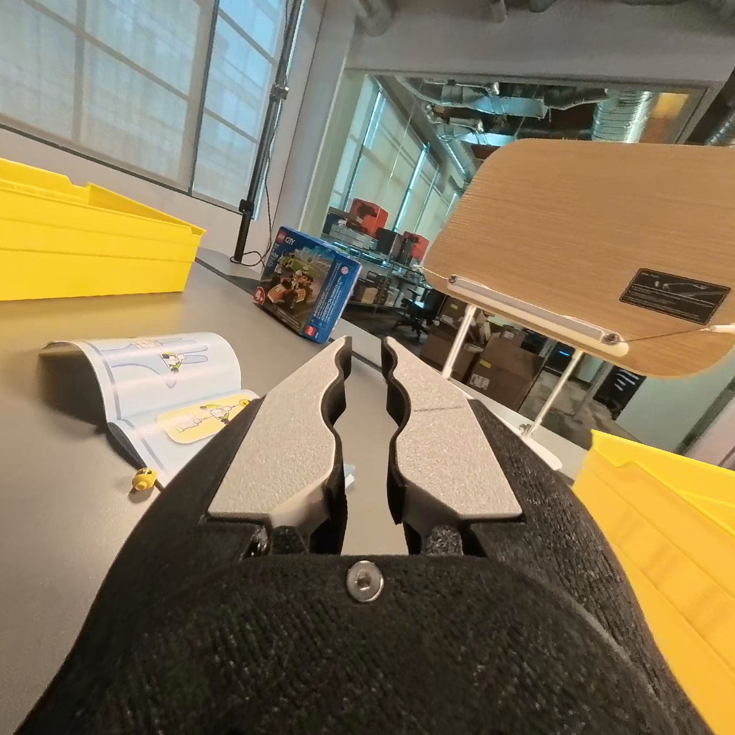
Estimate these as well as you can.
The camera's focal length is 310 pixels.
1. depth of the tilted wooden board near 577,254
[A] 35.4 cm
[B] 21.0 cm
A
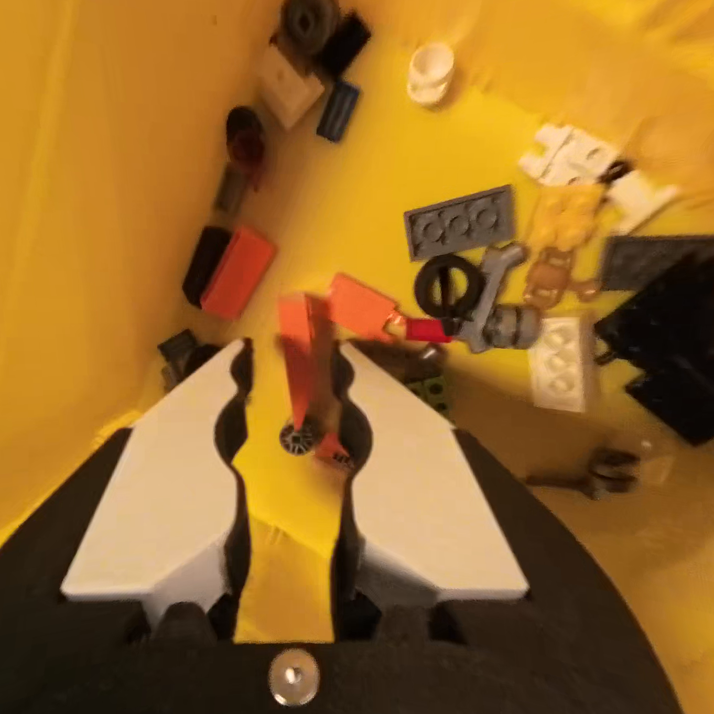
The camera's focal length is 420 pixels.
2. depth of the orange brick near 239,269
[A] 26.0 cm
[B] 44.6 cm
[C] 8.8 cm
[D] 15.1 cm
D
